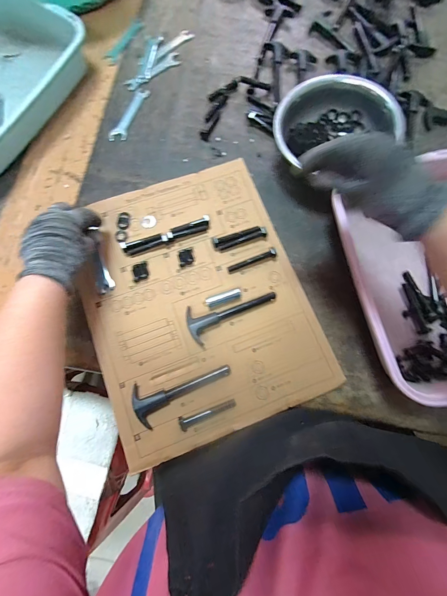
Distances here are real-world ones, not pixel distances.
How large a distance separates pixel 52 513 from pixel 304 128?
579 millimetres

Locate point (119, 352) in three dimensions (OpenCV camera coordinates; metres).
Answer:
(-0.143, 0.075, 0.375)

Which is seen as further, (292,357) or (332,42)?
(332,42)

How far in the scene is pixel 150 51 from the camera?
49.9 centimetres

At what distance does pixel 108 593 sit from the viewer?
0.167 meters

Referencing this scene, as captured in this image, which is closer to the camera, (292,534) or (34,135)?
(292,534)

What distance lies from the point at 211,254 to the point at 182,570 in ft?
1.104

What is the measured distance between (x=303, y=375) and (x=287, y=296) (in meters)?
0.111

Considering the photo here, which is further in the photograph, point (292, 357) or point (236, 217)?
point (236, 217)

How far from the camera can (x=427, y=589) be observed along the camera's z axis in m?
0.140

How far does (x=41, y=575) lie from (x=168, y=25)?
0.773 metres

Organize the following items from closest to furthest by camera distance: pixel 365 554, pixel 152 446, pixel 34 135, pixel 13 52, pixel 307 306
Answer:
pixel 365 554, pixel 152 446, pixel 307 306, pixel 34 135, pixel 13 52

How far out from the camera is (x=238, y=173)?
0.441 m

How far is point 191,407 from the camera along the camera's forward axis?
0.363 metres

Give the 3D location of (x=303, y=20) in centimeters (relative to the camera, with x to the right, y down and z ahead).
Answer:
(15.7, -54.0, 53.4)

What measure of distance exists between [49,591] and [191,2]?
0.848m

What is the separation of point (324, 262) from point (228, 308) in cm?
16.4

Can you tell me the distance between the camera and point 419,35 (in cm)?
52.1

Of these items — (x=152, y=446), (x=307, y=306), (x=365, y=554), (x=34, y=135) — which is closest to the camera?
(x=365, y=554)

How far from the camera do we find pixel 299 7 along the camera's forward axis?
0.541 metres

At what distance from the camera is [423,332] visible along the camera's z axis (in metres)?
0.383

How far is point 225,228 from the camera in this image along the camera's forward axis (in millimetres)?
422

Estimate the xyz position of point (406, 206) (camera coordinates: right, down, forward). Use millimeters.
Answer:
(151, -75, 226)
